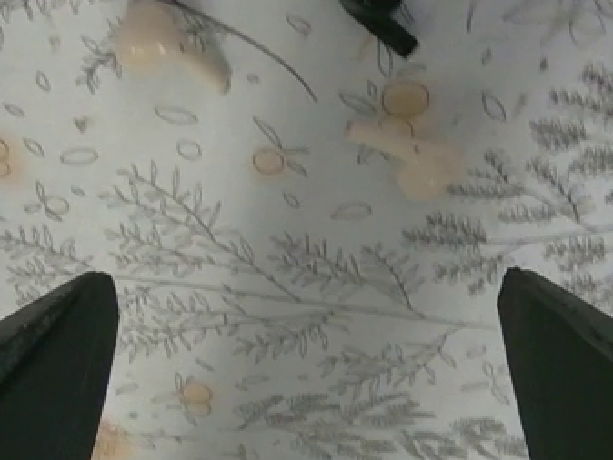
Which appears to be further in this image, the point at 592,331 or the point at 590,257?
the point at 590,257

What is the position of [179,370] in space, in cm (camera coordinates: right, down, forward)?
(-4.3, 4.7, 27.1)

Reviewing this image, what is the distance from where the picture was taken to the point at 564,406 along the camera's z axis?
113mm

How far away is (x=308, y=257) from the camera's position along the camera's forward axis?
0.242 m

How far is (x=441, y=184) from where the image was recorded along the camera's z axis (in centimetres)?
22.7

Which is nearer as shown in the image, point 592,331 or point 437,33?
point 592,331

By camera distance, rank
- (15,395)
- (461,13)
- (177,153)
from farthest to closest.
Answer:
(177,153)
(461,13)
(15,395)

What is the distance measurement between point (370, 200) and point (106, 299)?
104 millimetres

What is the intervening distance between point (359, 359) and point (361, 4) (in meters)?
0.127

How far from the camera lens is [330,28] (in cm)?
20.0

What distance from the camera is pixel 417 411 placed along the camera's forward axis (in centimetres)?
28.1

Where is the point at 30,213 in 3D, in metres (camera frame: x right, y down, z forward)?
(-0.083, -0.005, 0.235)

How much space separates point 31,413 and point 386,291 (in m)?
0.156

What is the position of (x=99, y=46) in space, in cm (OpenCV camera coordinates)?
(-5.4, -4.8, 20.4)

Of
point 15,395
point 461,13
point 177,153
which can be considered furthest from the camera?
point 177,153

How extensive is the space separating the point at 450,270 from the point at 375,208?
1.30 inches

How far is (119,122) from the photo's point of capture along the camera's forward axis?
0.713 feet

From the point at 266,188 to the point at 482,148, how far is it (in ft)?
0.205

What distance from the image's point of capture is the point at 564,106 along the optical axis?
8.33 inches

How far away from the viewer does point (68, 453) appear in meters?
0.123

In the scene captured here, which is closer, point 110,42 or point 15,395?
point 15,395

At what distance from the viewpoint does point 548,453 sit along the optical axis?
123 millimetres

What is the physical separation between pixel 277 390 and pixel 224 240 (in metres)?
0.065
